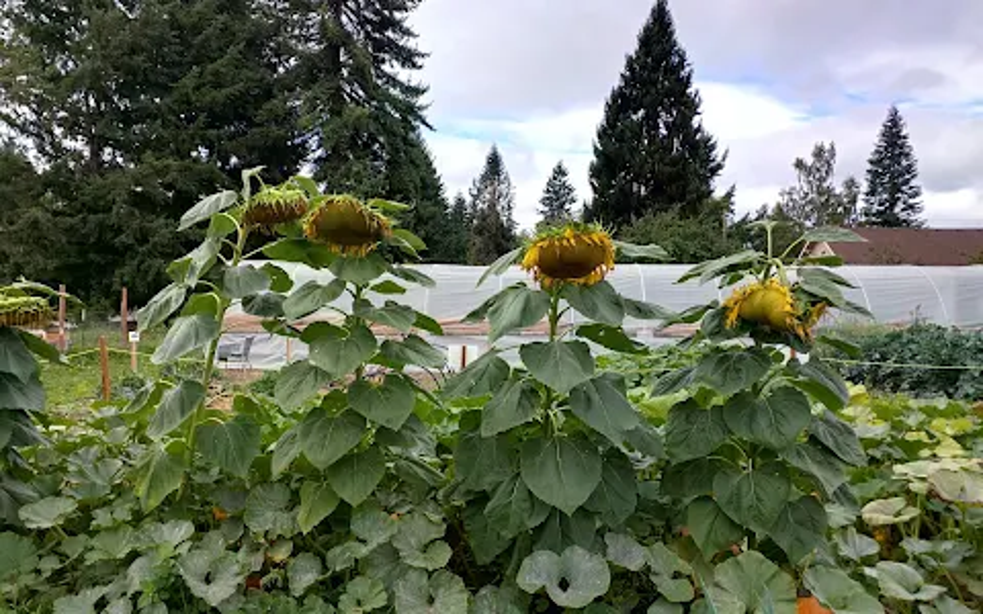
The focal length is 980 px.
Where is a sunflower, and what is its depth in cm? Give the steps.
Position in the image: (773, 310)
Edges: (723, 301), (822, 316)
Apparent span = sqrt((822 - 723)**2 + (316 - 301)**2) = 100 px
Actual span ~ 32.1 cm
Distance = focal length * actual span / apparent span = 980 * 32.1 / 100 = 314.6 cm
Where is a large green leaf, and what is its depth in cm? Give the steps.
Position in the image: (768, 416)
Edges: (723, 418), (811, 416)
Apparent span = sqrt((811 - 723)**2 + (418 - 416)**2) = 88 px
Actual span ~ 28.3 cm
Distance = focal length * actual span / apparent span = 980 * 28.3 / 88 = 315.2 cm
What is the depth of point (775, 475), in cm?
318.6
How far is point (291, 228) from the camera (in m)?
3.566
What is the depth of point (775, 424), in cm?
313.0
